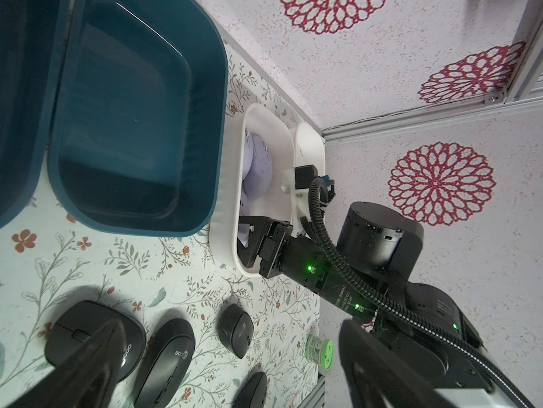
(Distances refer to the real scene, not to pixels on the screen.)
The Euclidean distance from pixel (300, 240) to pixel (178, 208) measures 16.3 cm.
The Euclidean distance from pixel (23, 34) to pixel (408, 150) measures 82.6 cm.
The Euclidean distance from pixel (393, 357) to pixel (310, 87) measures 61.5 cm.
